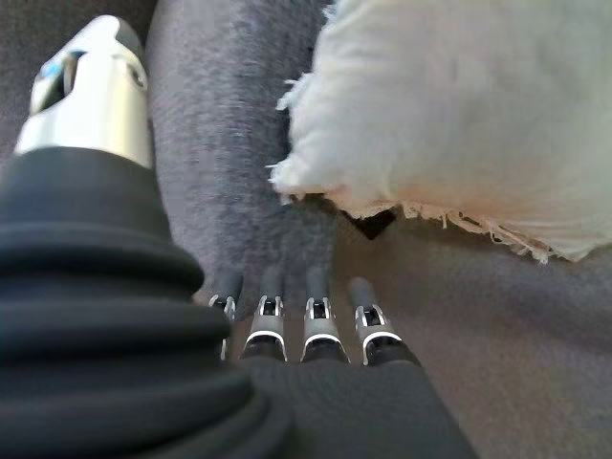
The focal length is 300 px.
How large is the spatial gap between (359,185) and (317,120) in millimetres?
73

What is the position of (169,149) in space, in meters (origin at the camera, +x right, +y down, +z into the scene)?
(-0.134, -0.073, 0.352)

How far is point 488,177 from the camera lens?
27.9 centimetres

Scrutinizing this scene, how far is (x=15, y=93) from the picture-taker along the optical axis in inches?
24.61

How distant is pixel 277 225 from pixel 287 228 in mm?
13

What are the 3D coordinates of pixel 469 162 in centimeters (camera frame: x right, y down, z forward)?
(16.2, -4.4, 26.7)

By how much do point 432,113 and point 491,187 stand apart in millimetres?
106

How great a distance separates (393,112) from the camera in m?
0.242

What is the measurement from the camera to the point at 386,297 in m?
0.524

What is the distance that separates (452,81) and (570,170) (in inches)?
5.70

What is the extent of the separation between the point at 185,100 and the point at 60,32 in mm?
521

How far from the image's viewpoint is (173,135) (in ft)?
1.135

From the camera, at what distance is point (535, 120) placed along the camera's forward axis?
0.247 m

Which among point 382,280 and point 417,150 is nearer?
point 417,150

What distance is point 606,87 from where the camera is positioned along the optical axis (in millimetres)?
242

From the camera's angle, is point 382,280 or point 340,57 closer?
point 340,57

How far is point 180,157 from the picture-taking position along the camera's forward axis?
331 mm

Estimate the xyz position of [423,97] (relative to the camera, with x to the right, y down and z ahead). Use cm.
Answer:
(10.7, -9.0, 23.7)

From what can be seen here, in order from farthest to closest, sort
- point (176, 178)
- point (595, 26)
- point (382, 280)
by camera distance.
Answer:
point (382, 280)
point (176, 178)
point (595, 26)

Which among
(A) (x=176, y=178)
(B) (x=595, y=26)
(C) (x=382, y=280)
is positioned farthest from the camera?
(C) (x=382, y=280)

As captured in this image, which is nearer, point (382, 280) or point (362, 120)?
point (362, 120)

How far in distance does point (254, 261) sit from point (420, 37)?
234 mm

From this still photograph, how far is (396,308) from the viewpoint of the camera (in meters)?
0.510
